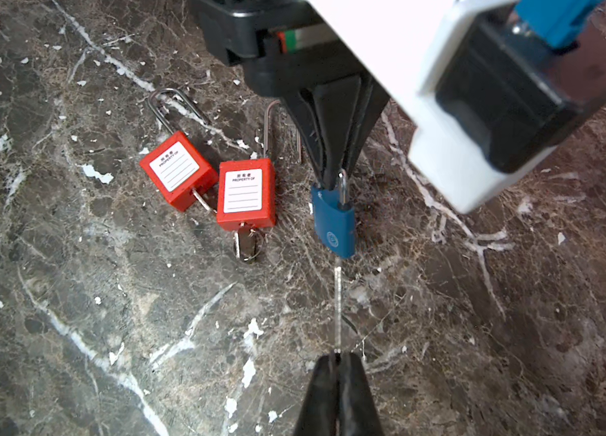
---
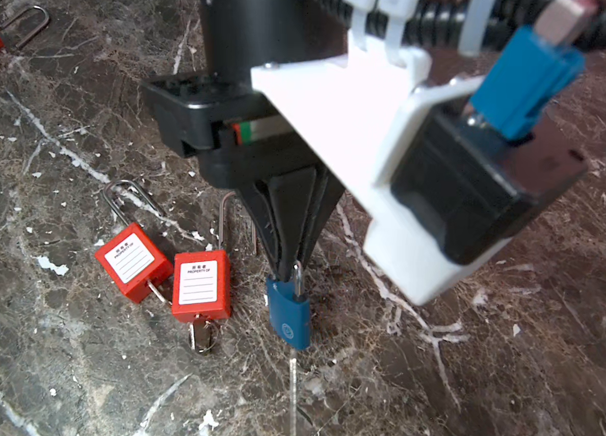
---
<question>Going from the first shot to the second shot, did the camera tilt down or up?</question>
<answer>up</answer>
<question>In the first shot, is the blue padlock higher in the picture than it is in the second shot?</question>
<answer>yes</answer>
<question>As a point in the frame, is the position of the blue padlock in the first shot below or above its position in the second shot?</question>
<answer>above</answer>
